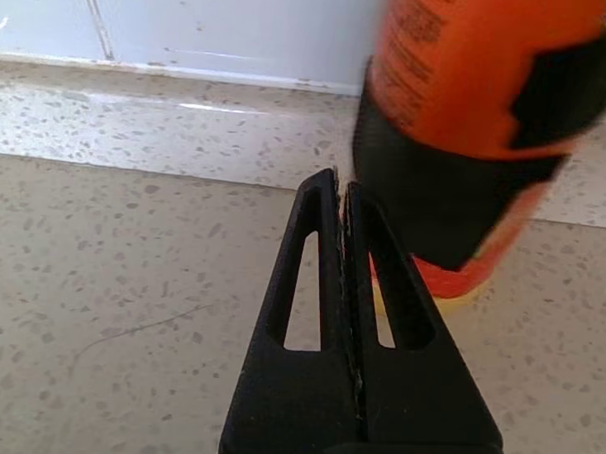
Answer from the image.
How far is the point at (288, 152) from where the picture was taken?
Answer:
0.208 metres.
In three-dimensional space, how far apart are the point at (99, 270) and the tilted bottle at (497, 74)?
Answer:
0.159 metres.
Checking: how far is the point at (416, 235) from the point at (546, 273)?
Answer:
0.094 metres.
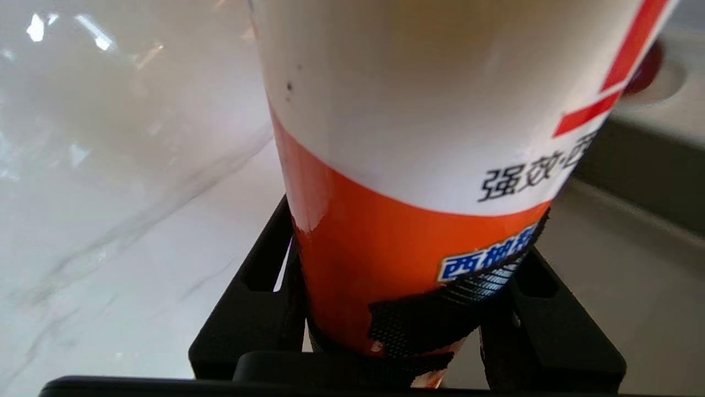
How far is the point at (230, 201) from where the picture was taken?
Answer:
0.465 metres.
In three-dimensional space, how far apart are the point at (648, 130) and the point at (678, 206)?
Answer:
0.165 metres.
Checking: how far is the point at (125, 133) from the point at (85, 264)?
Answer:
0.166 metres.
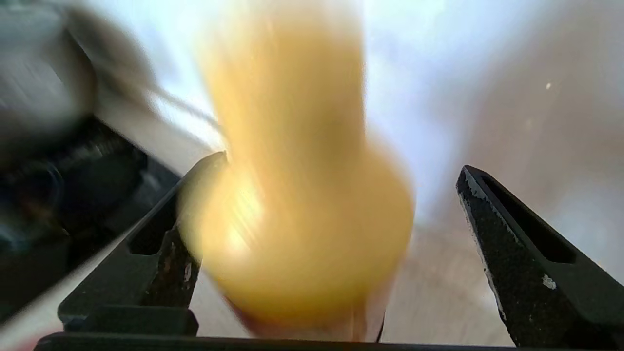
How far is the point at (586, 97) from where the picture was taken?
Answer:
0.157 metres.
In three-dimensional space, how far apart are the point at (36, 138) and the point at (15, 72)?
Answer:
0.081 metres.
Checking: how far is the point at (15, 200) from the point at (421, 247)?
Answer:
0.458 metres.
